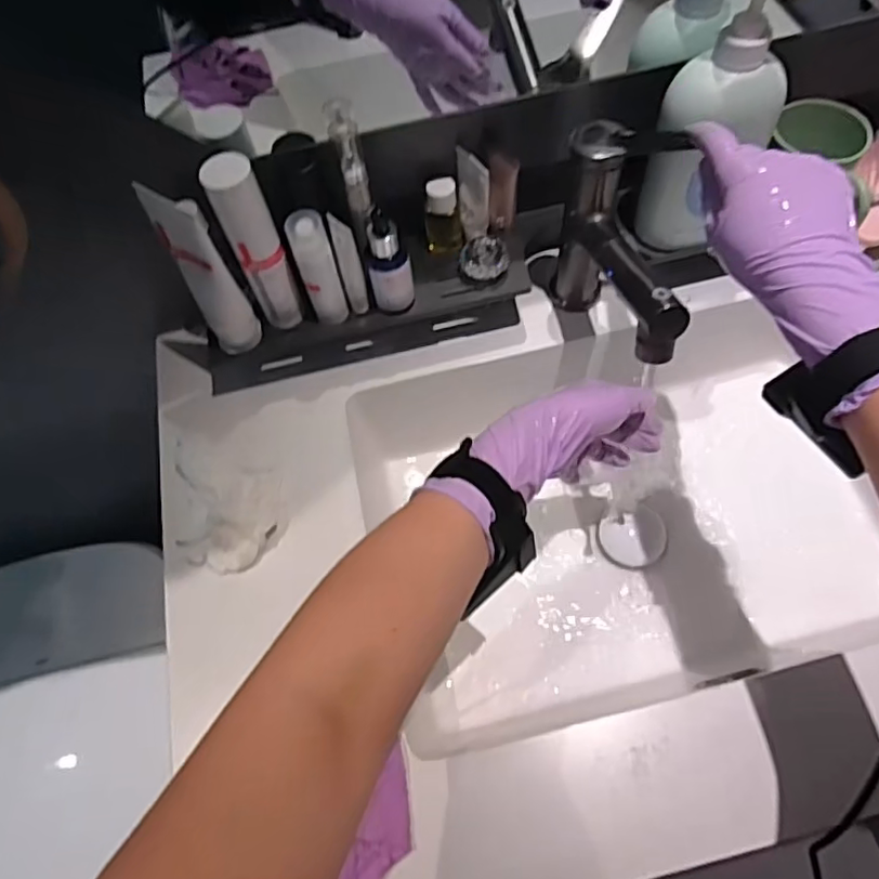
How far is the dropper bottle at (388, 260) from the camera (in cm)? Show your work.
Opposite edges: (377, 207), (395, 314)
Real span ≈ 9.2 cm
Span in the image = √((395 − 377)² + (314 − 207)²) = 109 px
Focal length ≈ 650 px
Depth = focal length × real span ÷ span in the image = 650 × 9.2 ÷ 109 = 54.9 cm
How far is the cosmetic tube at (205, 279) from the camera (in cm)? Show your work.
Opposite edges: (138, 182), (232, 354)
Real span ≈ 16.0 cm
Span in the image = √((232 − 138)² + (354 − 182)²) = 196 px
Depth = focal length × real span ÷ span in the image = 650 × 16.0 ÷ 196 = 53.1 cm
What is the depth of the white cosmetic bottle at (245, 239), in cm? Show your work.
Opposite edges: (216, 153), (297, 326)
Real span ≈ 15.5 cm
Span in the image = √((297 − 216)² + (326 − 153)²) = 191 px
Depth = focal length × real span ÷ span in the image = 650 × 15.5 ÷ 191 = 52.7 cm
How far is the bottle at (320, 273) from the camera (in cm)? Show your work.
Opposite edges: (299, 209), (336, 324)
Real span ≈ 10.2 cm
Span in the image = √((336 − 299)² + (324 − 209)²) = 121 px
Depth = focal length × real span ÷ span in the image = 650 × 10.2 ÷ 121 = 54.8 cm
